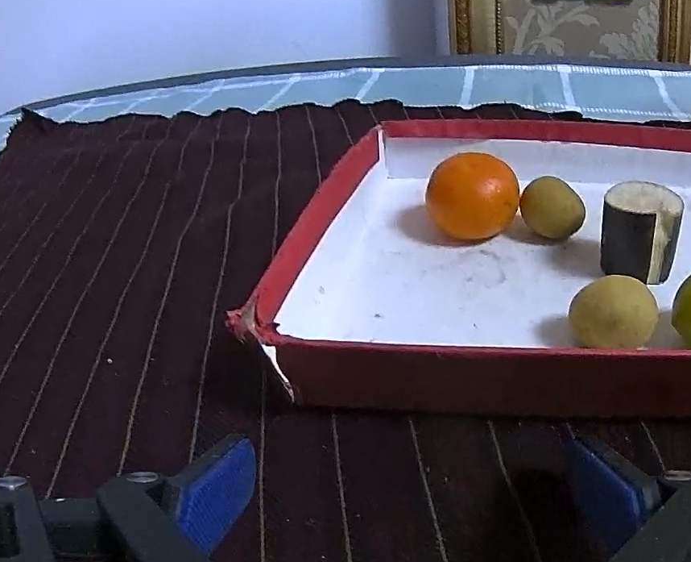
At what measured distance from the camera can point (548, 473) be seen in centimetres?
15.9

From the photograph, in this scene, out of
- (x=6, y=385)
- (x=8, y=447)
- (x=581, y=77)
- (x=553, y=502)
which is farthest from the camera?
(x=581, y=77)

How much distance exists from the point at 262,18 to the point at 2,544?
0.923 meters

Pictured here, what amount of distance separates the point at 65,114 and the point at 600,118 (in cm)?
58.5

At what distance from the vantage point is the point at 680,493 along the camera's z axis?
0.083 metres

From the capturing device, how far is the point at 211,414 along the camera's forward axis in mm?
200

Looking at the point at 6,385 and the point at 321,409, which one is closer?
the point at 321,409

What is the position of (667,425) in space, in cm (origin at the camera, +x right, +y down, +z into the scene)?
(9.9, 4.5, 16.4)

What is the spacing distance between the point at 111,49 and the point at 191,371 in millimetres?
853

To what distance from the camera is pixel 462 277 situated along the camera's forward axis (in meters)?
0.249

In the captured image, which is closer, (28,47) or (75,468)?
(75,468)

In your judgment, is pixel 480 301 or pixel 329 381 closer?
pixel 329 381

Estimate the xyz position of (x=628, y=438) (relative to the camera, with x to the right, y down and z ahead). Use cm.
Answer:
(8.5, 4.8, 16.5)

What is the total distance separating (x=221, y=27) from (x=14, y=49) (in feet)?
1.218

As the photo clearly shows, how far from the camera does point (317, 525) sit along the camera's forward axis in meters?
0.158

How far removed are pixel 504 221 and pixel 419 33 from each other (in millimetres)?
736

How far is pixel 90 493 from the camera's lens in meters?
0.173

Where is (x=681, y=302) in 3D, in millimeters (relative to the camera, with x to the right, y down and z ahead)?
(115, 7, 185)

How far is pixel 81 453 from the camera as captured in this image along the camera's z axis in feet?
0.615

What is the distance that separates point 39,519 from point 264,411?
12.1cm

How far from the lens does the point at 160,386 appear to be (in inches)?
8.43

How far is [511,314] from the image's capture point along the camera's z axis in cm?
22.3

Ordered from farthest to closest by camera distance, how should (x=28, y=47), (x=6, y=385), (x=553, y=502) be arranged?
(x=28, y=47), (x=6, y=385), (x=553, y=502)
